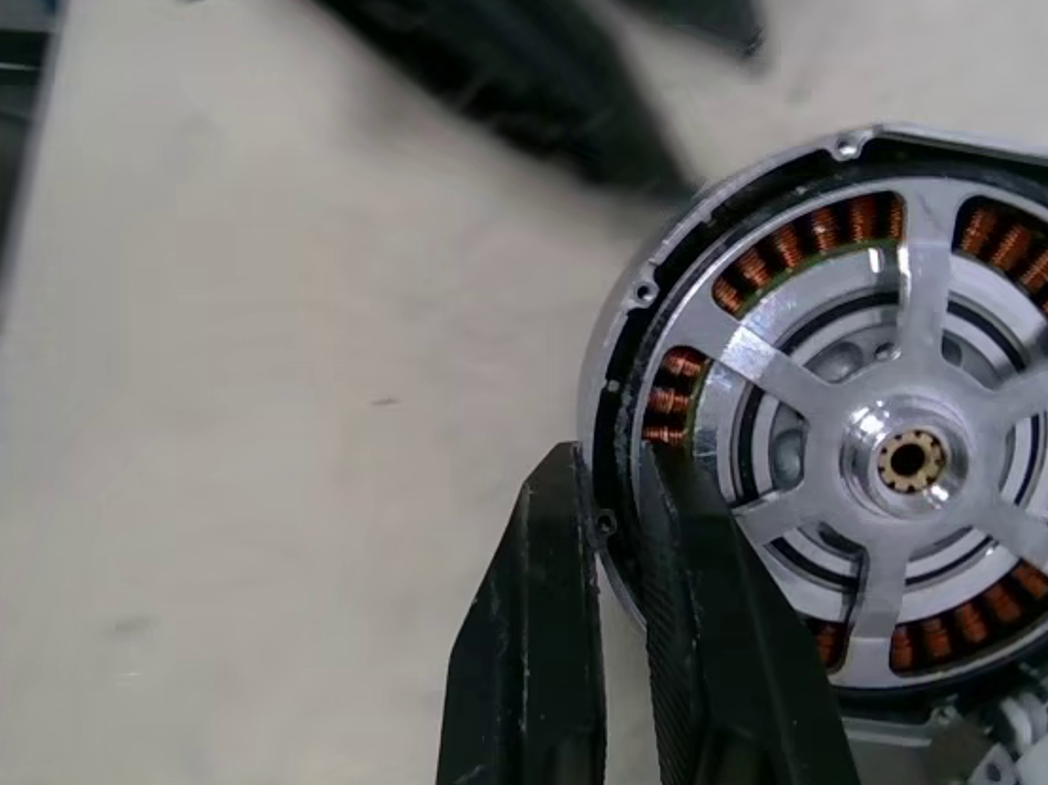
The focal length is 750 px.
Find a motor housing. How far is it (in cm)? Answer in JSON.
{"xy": [880, 451], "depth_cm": 9.1}
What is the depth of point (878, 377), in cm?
9.1
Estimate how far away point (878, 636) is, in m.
0.096
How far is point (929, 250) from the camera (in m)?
0.089
